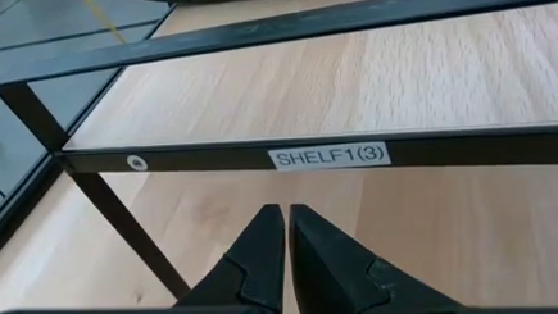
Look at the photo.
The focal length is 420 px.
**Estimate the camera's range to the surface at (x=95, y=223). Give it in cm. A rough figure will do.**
It's about 34 cm away.

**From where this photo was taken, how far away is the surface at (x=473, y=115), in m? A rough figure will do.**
0.11 m.

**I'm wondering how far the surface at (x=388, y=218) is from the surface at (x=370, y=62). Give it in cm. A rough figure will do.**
About 15 cm apart.

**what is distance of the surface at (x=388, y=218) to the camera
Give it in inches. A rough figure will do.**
Maybe 10 in.

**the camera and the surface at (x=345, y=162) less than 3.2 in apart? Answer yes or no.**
No

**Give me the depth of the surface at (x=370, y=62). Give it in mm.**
Around 136 mm.

